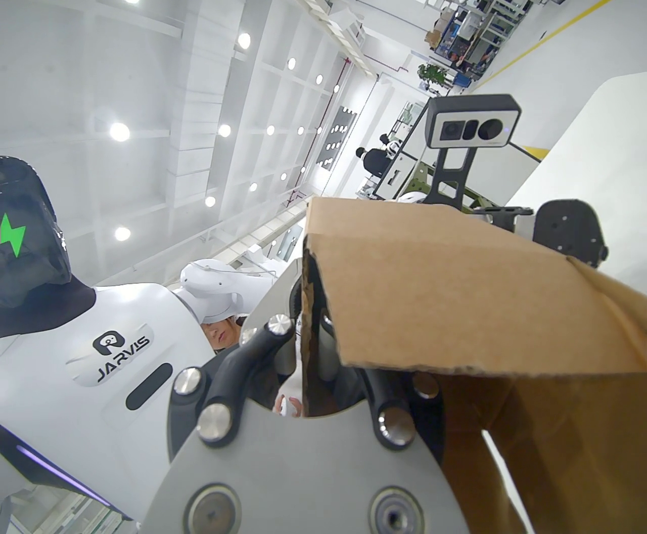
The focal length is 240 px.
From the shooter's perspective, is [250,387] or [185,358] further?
[185,358]

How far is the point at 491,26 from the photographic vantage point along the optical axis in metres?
2.587

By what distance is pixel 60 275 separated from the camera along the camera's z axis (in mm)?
340

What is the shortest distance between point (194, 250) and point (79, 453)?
5.289 m

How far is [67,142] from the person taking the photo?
2.499 meters

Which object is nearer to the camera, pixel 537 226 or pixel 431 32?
pixel 537 226

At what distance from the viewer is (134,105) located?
10.062 ft

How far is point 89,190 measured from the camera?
3.013 meters

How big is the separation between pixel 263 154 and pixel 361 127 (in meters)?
2.377

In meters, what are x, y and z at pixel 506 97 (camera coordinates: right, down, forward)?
(0.150, -0.123, 0.184)

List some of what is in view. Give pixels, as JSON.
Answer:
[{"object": "carton", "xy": [445, 283]}]

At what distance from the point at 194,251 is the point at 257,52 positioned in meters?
3.848

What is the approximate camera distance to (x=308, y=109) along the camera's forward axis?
580.2 centimetres

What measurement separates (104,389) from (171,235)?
4.971m

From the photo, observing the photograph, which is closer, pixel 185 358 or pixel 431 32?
pixel 185 358

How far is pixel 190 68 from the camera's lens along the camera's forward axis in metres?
3.381

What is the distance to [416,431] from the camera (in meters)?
0.056

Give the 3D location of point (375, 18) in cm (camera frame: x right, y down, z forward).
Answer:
(91.0, -384.4, 380.3)
